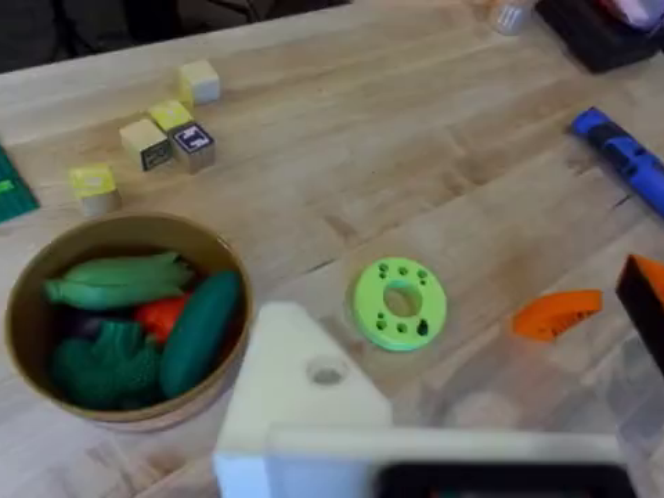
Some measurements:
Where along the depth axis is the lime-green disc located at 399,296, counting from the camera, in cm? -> Roughly 47.6 centimetres from the viewpoint.
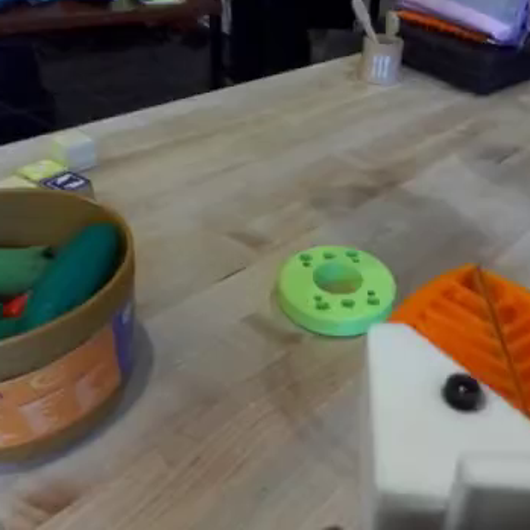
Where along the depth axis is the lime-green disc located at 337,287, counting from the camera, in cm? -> Roughly 42.9 centimetres from the viewpoint.
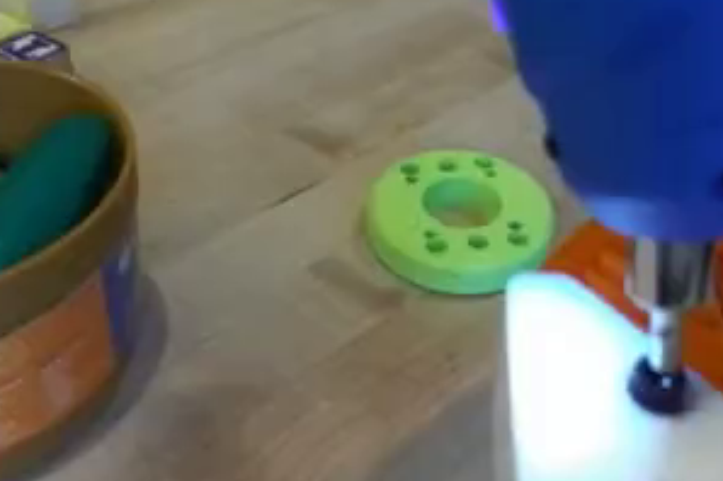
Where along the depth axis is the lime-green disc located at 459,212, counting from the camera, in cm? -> Roughly 43.2 centimetres from the viewpoint.
